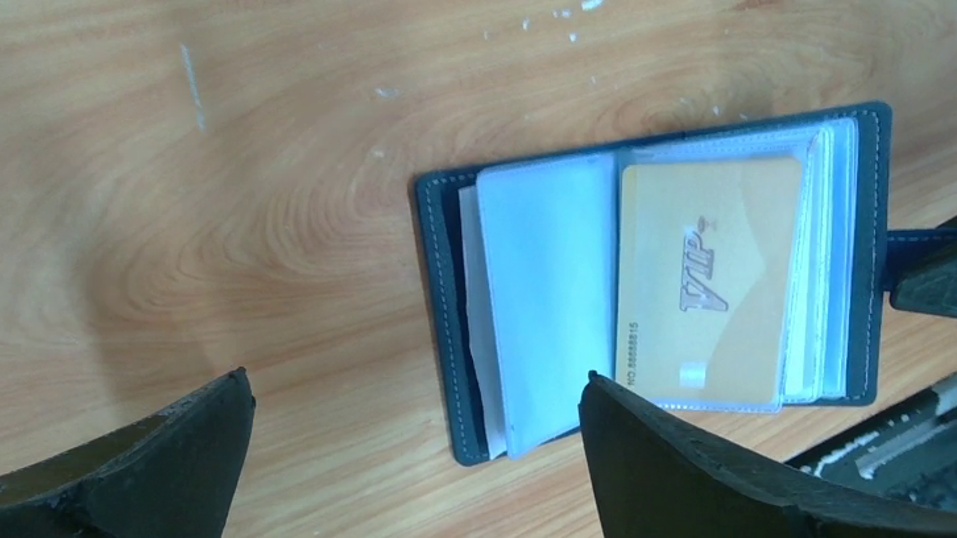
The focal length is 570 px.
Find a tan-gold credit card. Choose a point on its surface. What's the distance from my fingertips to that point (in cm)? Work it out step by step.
Where the fingertips would meet: pixel (416, 386), depth ≈ 14.9 cm
Tan-gold credit card: pixel (708, 211), depth ≈ 19.0 cm
Forward = object depth − fingertip depth = 19.0 − 14.9 = 4.1 cm
Right of the fingertips ≈ 9.8 cm
Down from the fingertips ≈ -5.4 cm
Total distance = √(forward² + right² + down²) = √(4.1² + 9.8² + (-5.4)²) = 11.9 cm
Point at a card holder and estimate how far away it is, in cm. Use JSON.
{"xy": [852, 326], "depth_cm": 19.0}
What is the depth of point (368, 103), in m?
0.17
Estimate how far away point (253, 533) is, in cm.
18.8
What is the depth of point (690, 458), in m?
0.09
